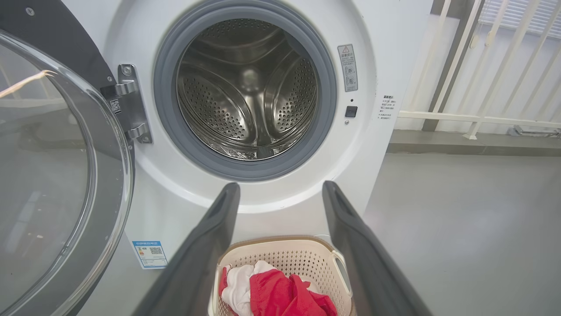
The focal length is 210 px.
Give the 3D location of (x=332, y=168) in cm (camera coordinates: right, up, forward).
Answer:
(11.3, 0.5, 48.8)

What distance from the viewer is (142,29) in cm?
31.7

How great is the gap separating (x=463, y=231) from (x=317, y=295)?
720 mm

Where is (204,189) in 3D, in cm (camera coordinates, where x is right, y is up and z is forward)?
(-17.6, -4.3, 48.0)

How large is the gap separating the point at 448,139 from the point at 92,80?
1.92 metres

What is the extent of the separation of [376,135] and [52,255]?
0.54 m

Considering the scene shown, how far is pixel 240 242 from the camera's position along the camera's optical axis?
529 millimetres

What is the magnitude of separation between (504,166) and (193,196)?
6.171 feet

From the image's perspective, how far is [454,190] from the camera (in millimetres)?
1069

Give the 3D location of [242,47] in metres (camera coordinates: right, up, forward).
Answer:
(-0.119, 0.361, 0.617)

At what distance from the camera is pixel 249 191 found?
498 millimetres

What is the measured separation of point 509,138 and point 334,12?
2185 millimetres

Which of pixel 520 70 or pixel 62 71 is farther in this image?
pixel 520 70

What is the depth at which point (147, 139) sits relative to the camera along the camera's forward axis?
401mm

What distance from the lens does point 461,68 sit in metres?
1.41

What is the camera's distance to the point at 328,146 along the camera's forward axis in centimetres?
46.3

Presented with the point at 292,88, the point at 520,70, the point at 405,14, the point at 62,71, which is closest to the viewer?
the point at 62,71

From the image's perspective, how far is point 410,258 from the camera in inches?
27.48

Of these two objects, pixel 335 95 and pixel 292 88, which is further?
pixel 292 88

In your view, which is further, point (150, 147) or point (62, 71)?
point (150, 147)

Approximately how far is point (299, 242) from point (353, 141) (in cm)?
28.8

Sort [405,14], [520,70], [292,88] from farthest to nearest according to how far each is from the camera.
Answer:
[520,70], [292,88], [405,14]

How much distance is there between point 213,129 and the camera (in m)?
0.76
